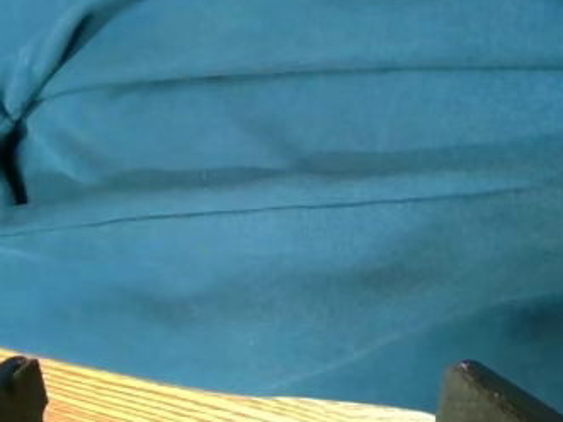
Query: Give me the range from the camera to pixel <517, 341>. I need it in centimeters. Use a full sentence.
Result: The z-distance from the camera to pixel <517, 341> is 21.8 centimeters.
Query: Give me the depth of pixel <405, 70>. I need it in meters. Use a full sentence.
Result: From where the picture was taken, pixel <405, 70> is about 0.231 meters away.
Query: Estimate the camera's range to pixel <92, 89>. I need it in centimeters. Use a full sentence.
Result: Pixel <92, 89> appears at a camera distance of 30.4 centimeters.
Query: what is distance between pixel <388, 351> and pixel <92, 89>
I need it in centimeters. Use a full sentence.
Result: From pixel <388, 351> to pixel <92, 89> it is 20.9 centimeters.
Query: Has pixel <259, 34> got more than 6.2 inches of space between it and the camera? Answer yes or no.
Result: yes
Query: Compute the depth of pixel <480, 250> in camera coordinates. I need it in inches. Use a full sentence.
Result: The distance between the lens and pixel <480, 250> is 8.7 inches.
